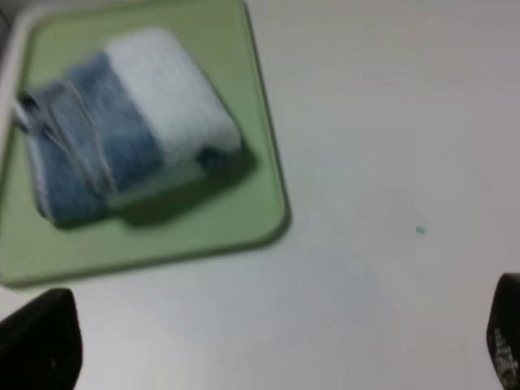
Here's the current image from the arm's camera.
* **breadth of the towel:** 6.7 in
* **distance between the towel near (x=131, y=121) and the tray near (x=202, y=227):** 4.2 in
* **distance from camera to the towel:** 15.8 in
